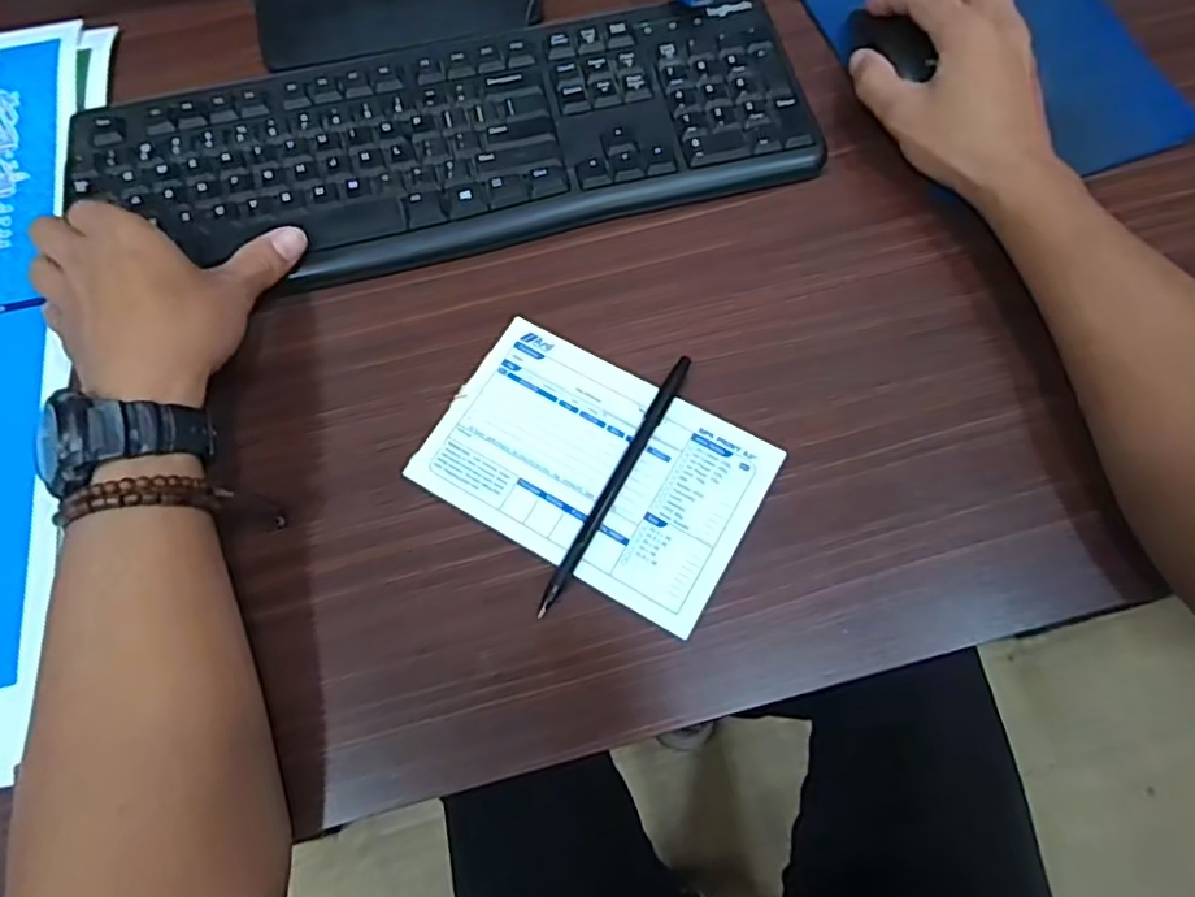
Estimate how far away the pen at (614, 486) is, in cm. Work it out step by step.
Edges: (689, 357), (538, 618)
True size across the line of sight ≈ 15.1 cm
Apparent size = √((689 - 538)² + (618 - 357)²) = 302 px
Focal length ≈ 740 px
Distance = focal length × true size / apparent size = 740 × 15.1 / 302 = 37.0 cm
